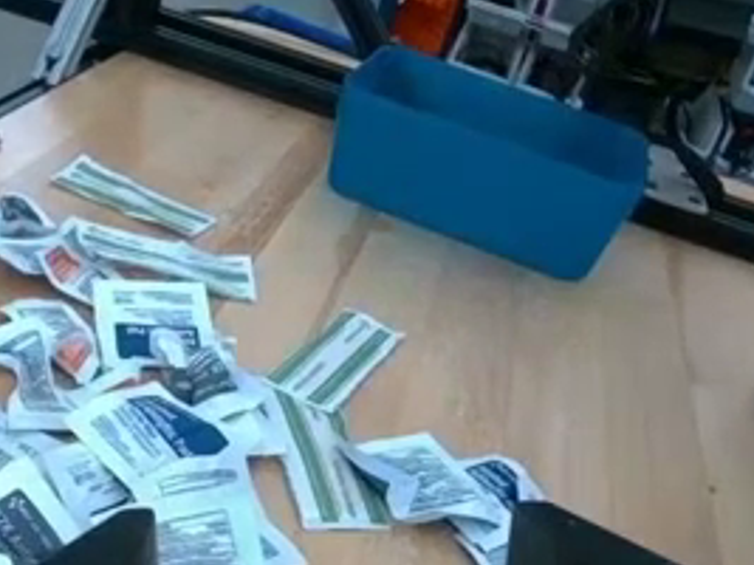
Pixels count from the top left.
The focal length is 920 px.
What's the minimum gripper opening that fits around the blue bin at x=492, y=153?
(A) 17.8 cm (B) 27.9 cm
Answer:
(A)
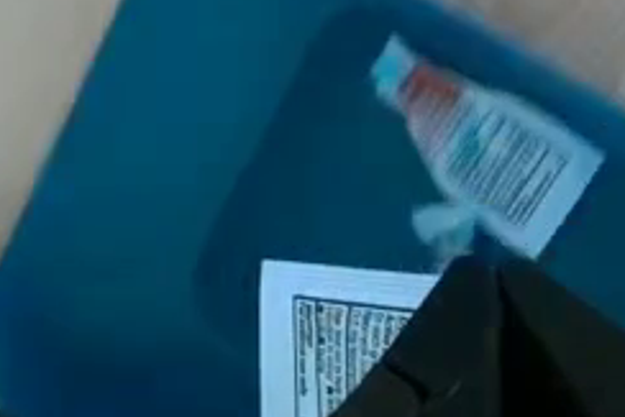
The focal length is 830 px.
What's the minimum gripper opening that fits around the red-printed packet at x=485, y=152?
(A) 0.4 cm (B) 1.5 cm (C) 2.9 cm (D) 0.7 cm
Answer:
(C)
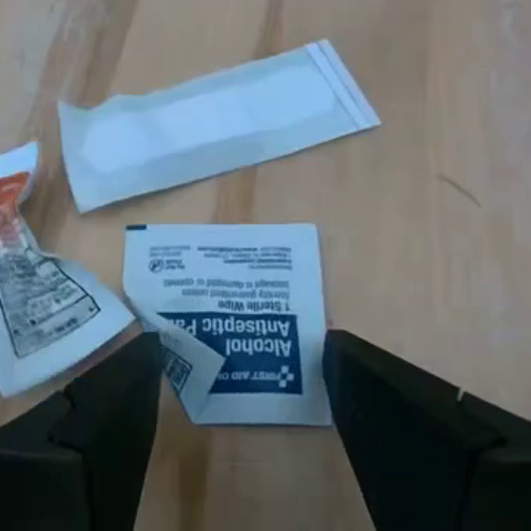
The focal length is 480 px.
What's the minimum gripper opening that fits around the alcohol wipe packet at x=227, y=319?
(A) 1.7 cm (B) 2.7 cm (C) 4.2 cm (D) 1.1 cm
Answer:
(C)
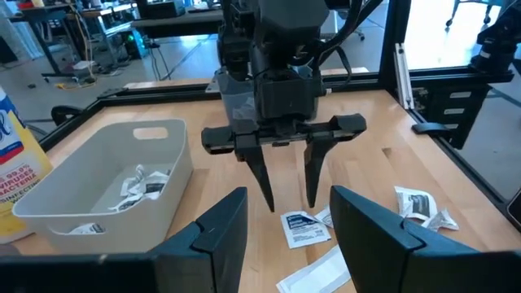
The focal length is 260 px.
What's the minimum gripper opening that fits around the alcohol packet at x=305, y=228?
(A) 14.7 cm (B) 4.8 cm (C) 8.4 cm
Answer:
(B)
